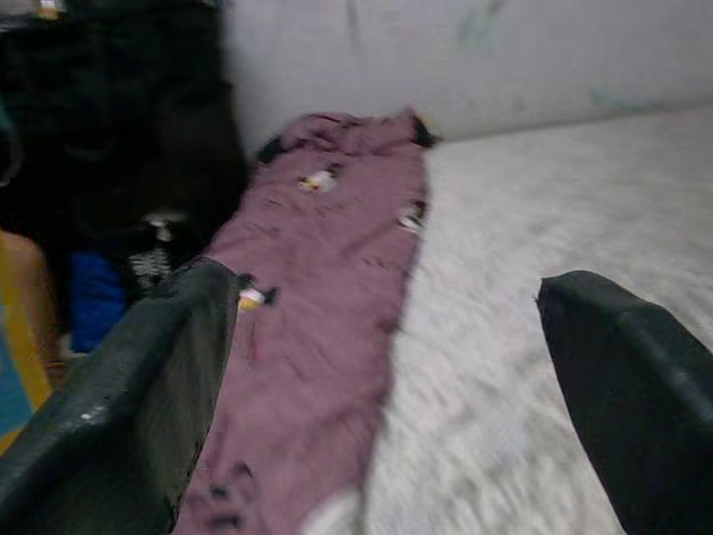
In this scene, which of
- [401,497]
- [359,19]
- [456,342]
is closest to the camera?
[401,497]

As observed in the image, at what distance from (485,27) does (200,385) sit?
126.1 cm

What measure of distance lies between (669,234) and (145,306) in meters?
0.754

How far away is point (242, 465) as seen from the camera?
411 millimetres

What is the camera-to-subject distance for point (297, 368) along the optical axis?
20.17 inches

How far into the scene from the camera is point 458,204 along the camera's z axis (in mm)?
884

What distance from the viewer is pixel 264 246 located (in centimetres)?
84.7

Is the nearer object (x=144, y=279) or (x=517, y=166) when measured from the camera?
(x=517, y=166)

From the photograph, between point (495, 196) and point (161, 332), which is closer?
point (161, 332)

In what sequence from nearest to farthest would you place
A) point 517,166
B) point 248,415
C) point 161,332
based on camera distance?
point 161,332 < point 248,415 < point 517,166

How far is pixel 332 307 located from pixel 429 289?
146mm

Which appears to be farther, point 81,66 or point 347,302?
point 81,66

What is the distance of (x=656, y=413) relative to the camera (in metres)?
0.065

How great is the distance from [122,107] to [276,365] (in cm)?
71.3

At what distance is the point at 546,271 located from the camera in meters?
0.631

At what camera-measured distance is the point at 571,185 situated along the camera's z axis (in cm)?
85.9

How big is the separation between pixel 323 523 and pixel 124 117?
90.5cm

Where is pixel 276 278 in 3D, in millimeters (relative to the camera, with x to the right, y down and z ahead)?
(-128, 17, 734)

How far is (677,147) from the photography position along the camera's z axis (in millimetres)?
912

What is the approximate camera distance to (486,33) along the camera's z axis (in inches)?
44.56

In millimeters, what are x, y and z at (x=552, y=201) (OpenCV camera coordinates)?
(350, -118, 820)

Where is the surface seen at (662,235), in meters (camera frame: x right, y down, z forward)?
(0.435, -0.046, 0.652)

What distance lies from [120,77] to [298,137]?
456mm
